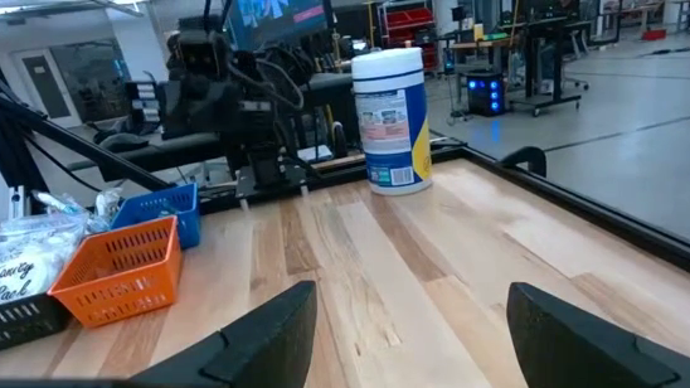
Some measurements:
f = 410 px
Q: For alignment with the orange tray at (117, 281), what lateral step should the arm take? Tell me briefly.
A: Just about 26.8 centimetres left.
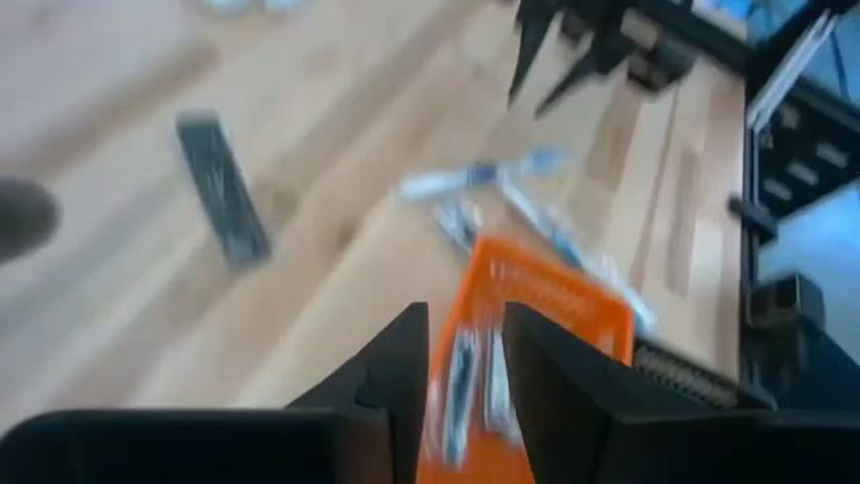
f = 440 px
Q: For alignment with the orange tray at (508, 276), what lateral step should the arm take? Tell me briefly.
A: Just about 4.1 centimetres right.
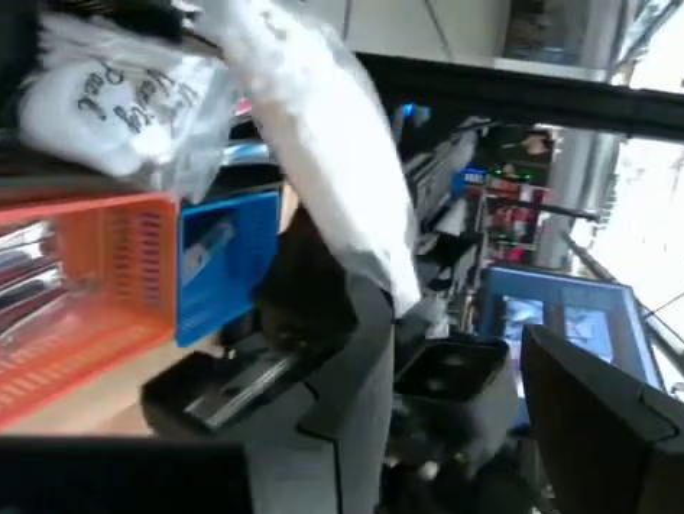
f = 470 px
Q: For alignment with the blue tray at (216, 298), what lateral step should the arm take? Tell me briefly.
A: Just about 19.8 centimetres left.
